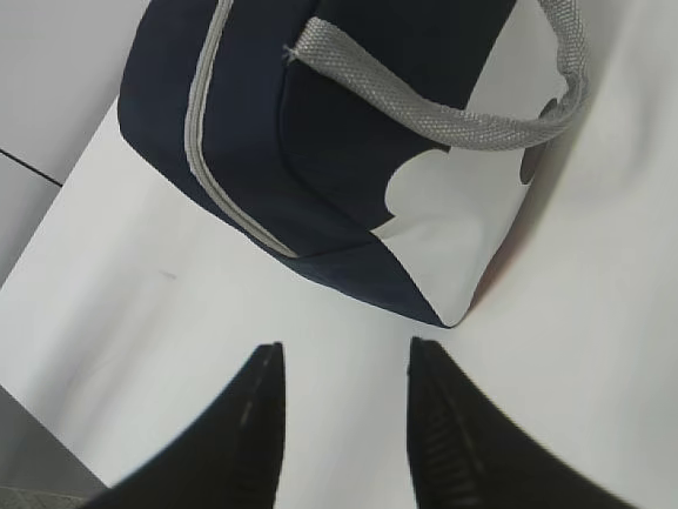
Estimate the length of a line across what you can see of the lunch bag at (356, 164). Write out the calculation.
Physical span: about 21.5 cm
Opposite edges: (152, 164), (529, 164)
Apparent span = 529 - 152 = 377 px
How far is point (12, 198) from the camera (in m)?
0.789
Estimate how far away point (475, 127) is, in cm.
25.4
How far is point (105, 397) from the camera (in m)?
0.541
